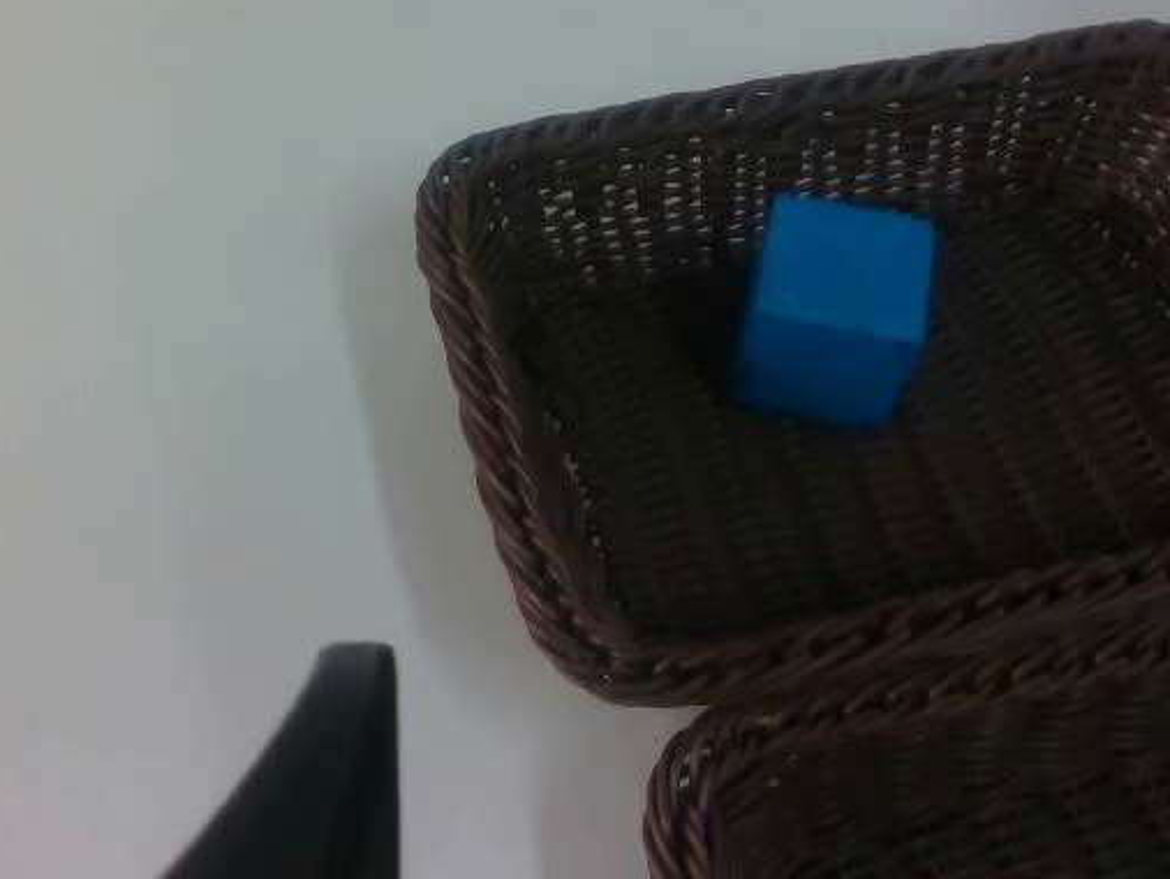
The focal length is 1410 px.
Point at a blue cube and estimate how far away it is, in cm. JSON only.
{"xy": [838, 306], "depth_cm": 42.4}
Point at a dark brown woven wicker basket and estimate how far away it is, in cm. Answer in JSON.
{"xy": [704, 549], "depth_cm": 44.0}
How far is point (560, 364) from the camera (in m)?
0.473
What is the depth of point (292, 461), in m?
0.469
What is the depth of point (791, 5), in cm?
58.2
